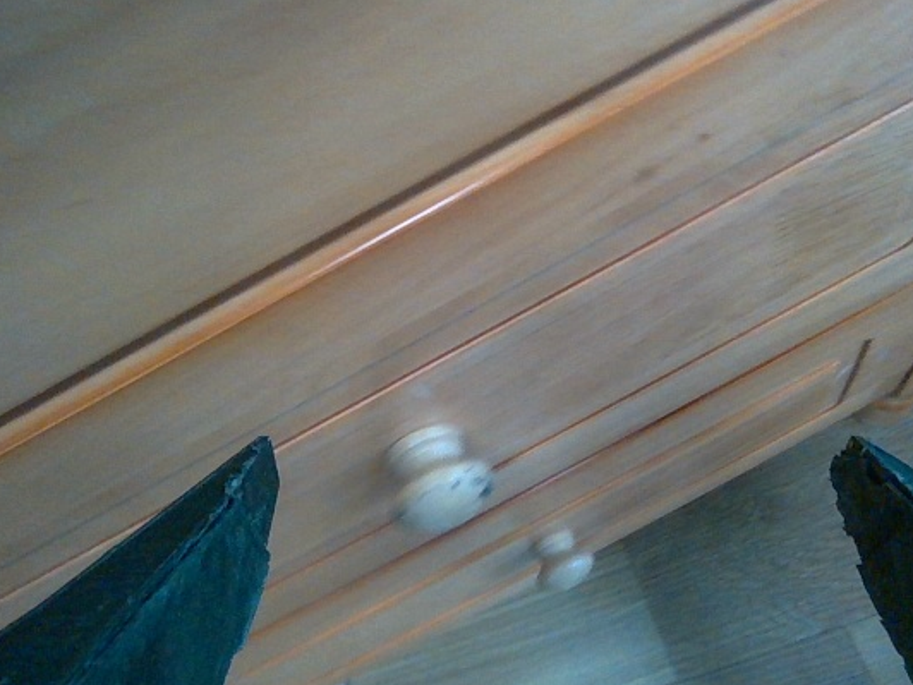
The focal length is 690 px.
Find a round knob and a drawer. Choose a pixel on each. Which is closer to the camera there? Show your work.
Round knob: pixel (445, 490), depth ≈ 15.4 cm
Drawer: pixel (663, 464), depth ≈ 26.2 cm
Depths: 15.4 < 26.2
Answer: round knob
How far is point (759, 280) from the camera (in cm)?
16.3
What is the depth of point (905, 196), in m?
0.160
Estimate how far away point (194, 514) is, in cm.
7.9
